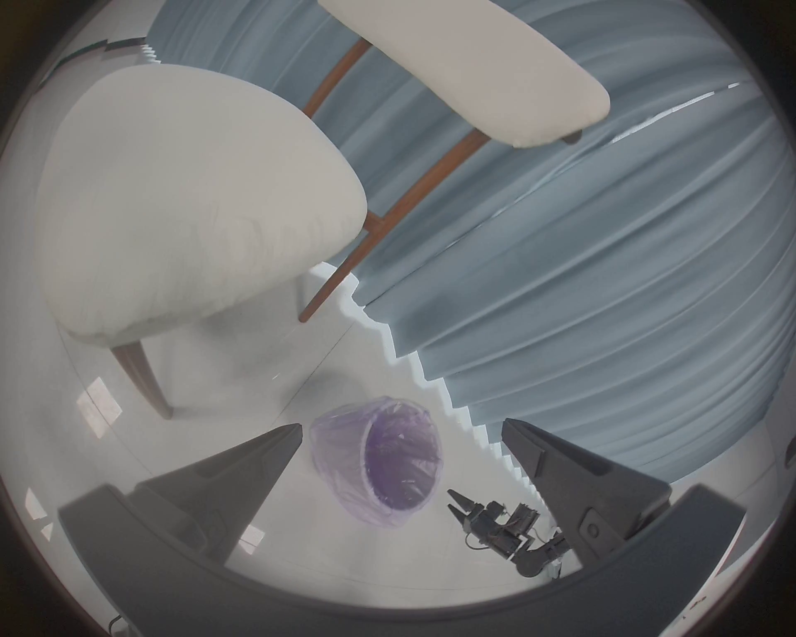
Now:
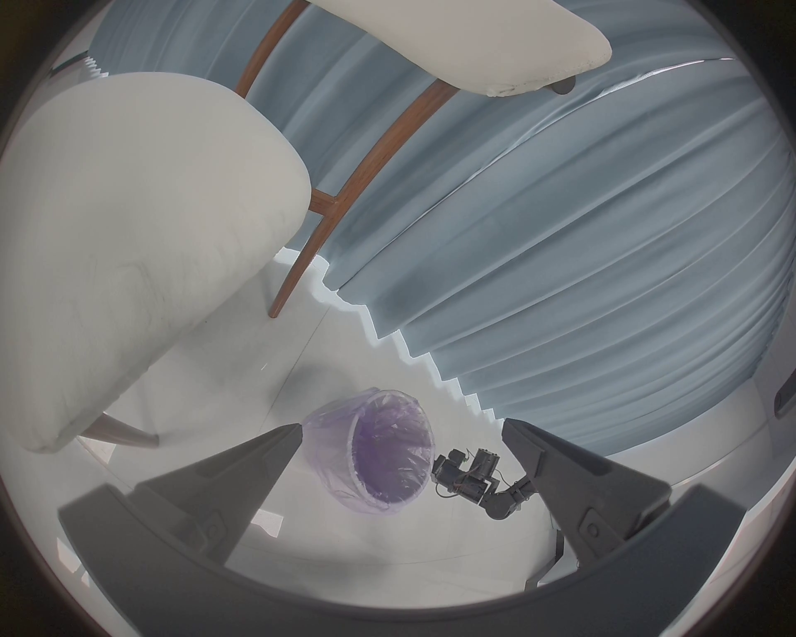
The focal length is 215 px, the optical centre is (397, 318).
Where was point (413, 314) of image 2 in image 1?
[432, 337]
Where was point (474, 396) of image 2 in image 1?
[483, 427]
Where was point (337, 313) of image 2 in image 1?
[360, 329]
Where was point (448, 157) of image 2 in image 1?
[477, 195]
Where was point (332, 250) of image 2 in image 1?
[364, 269]
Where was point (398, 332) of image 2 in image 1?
[415, 354]
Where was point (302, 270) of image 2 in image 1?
[337, 282]
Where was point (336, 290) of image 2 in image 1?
[363, 306]
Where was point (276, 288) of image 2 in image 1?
[309, 297]
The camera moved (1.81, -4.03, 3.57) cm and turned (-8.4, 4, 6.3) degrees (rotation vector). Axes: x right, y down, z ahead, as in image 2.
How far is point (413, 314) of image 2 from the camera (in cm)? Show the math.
In image 1: (432, 337)
Lens distortion: small
Without the rotation = (432, 337) rotated by (8.4, -4, -6.3) degrees = (417, 302)
Parallax in y = 302 - 314 = -12 px
Pixels from centre = 302 - 318 = -16 px
Depth = (focal length * move down - pixels from centre * move ahead) / parallax = (215 * (-4.03) - (-16) * 3.57) / (-12) = (-866.45 - (-57.12)) / (-12) = -809.33 / (-12) = 67.4 cm
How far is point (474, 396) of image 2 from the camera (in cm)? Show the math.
In image 1: (483, 427)
Lens distortion: too large to triangulate
Depth by eye: about 113.8 cm
